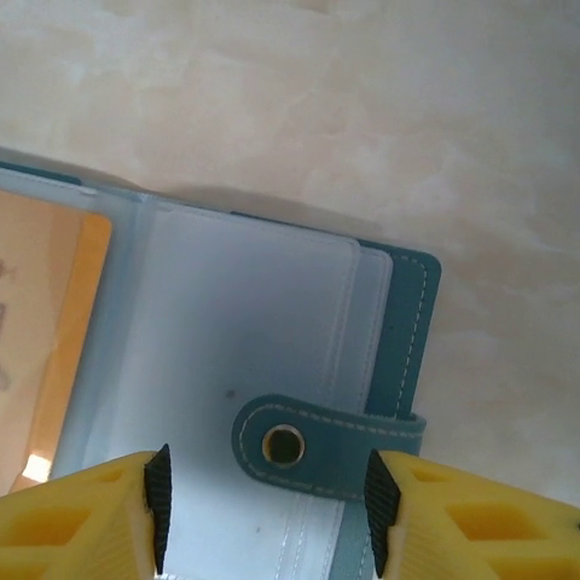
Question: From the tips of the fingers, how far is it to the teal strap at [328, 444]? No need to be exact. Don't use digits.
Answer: Twenty-seven millimetres.

